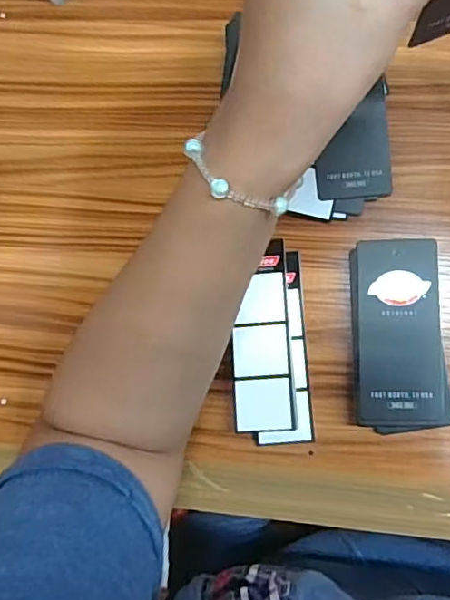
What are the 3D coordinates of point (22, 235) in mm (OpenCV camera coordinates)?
(-140, -49, 427)

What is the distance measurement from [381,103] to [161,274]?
19.4 cm

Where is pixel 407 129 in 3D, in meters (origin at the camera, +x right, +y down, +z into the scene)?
(0.123, -0.115, 0.348)

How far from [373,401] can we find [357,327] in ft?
0.15

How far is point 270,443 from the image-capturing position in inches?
14.46

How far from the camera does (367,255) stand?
13.14 inches

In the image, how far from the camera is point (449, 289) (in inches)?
13.38

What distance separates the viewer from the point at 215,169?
0.695ft

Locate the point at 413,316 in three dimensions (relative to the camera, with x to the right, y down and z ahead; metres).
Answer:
(0.116, 0.010, 0.325)

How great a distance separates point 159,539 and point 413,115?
290 millimetres

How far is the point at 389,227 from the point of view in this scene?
353 millimetres

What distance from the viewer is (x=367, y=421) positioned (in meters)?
0.33

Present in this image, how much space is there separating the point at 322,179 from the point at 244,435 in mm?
174

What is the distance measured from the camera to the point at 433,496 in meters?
0.34

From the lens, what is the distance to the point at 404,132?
34.9 centimetres

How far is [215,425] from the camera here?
376mm
